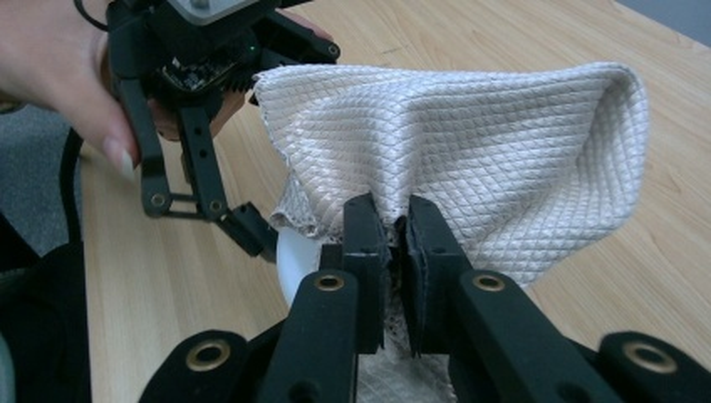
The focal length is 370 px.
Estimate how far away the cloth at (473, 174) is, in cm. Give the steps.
Physical span ≈ 10.1 cm
Edge pixels: (291, 177), (640, 173)
Apparent span = √((640 - 291)² + (177 - 173)²) = 349 px
Depth = focal length · physical span / apparent span = 370 · 10.1 / 349 = 10.7 cm
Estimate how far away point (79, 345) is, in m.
0.268
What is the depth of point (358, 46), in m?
0.399
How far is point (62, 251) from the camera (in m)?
0.330
